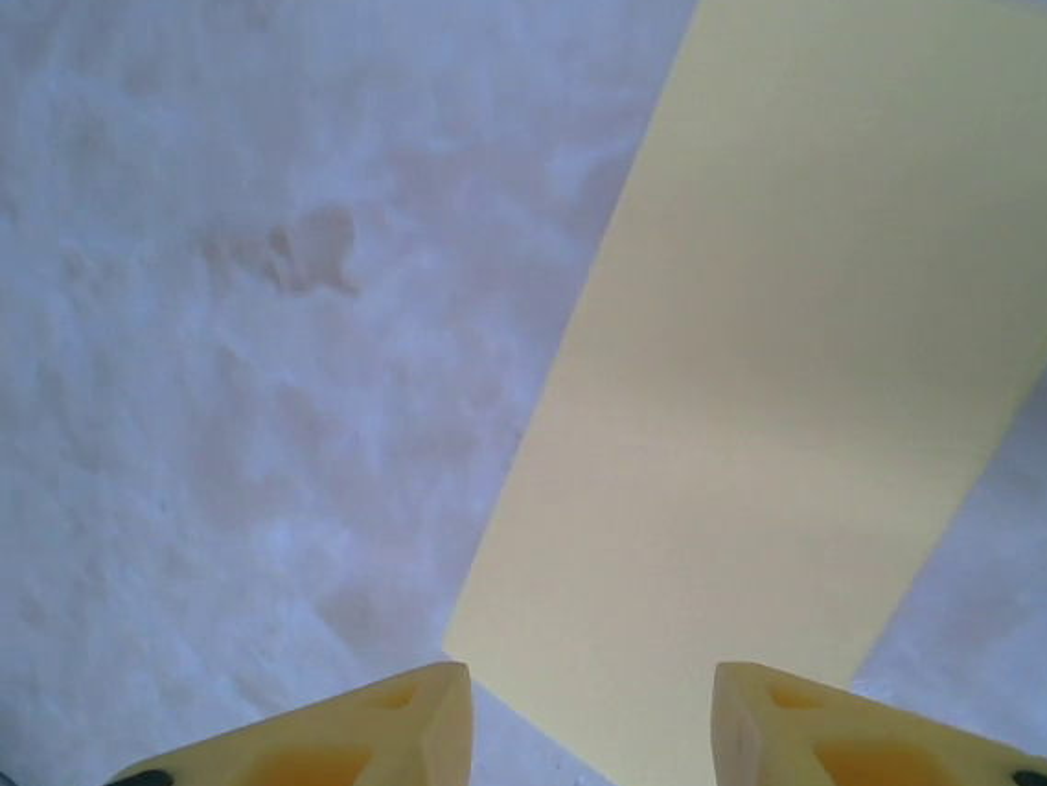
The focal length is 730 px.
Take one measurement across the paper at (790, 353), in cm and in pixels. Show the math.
True span ≈ 9.6 cm
Edges: (605, 238), (980, 472)
Apparent span = √((980 − 605)² + (472 − 238)²) = 442 px
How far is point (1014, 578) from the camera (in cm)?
13.8
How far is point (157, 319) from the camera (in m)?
0.268
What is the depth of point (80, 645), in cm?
31.5
